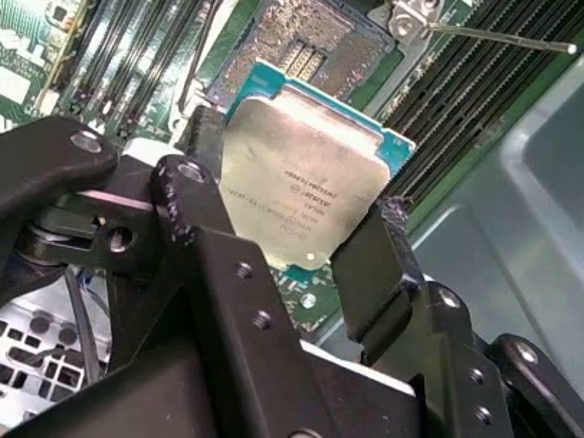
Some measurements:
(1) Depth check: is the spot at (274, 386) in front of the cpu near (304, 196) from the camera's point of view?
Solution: yes
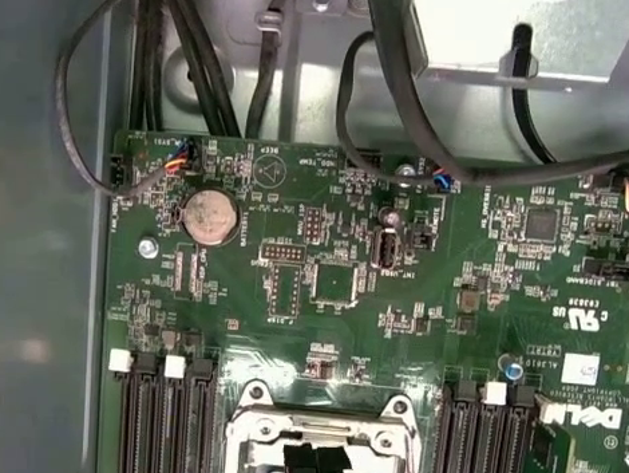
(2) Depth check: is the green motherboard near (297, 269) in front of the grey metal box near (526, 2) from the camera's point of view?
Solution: no
